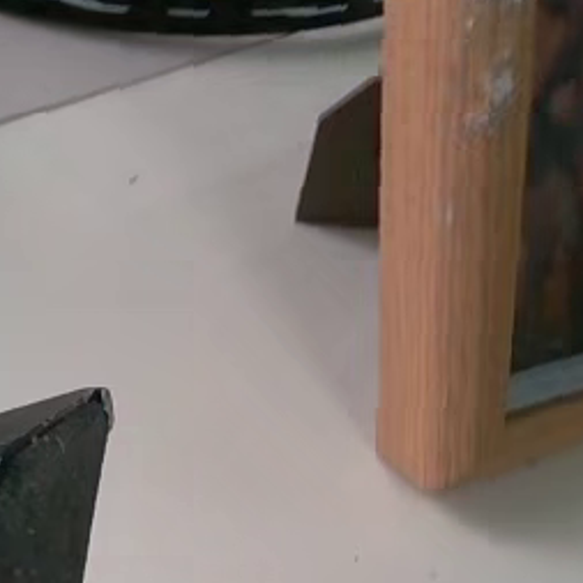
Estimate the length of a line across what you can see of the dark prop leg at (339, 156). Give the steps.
Physical size ~ 4.0 cm
Edges: (335, 228), (343, 96)
Size in pixels = sqrt((343 - 335)**2 + (228 - 96)**2) = 132 px
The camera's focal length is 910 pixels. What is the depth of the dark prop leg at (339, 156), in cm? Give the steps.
Depth = focal length * physical size / size in pixels = 910 * 4.0 / 132 = 27.6 cm
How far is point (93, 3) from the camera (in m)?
0.325
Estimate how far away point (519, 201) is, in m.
0.184
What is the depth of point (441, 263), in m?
0.182
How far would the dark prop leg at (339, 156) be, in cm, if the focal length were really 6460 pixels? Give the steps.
Depth = focal length * physical size / size in pixels = 6460 * 4.0 / 132 = 195.8 cm
